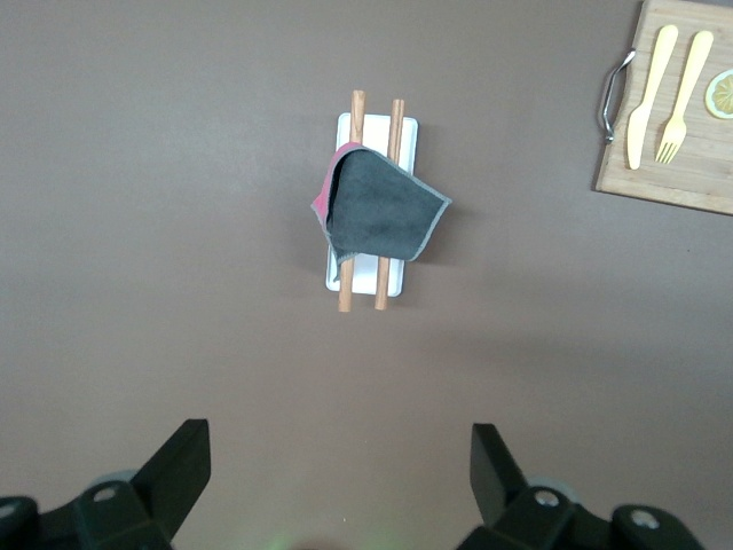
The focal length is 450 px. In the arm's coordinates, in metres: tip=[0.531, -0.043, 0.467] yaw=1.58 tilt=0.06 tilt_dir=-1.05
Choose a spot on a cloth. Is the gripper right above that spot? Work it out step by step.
Cloth: at (375, 209)
Where the gripper would land: (377, 295)
Error right in the image ≈ 0.000 m
Error up in the image ≈ 0.100 m
Image right, in the arm's axes = (cos(yaw), sin(yaw)) = (cos(1.58), sin(1.58)) = (-0.009, 1.000)
Image up, in the arm's axes = (-sin(yaw), cos(yaw)) = (-1.000, -0.009)
Move = error right × image right + error up × image up = 0.000 × (-0.009, 1.000) + 0.100 × (-1.000, -0.009) = (-0.100, -0.001) m
New position = tip + move = (0.531, -0.043) + (-0.100, -0.001) = (0.431, -0.044) m
Length of the move = √((-0.100)² + (-0.001)²) = 0.100 m
Lined up (within 0.02 m)? 0.100 ≥ 0.02, so no
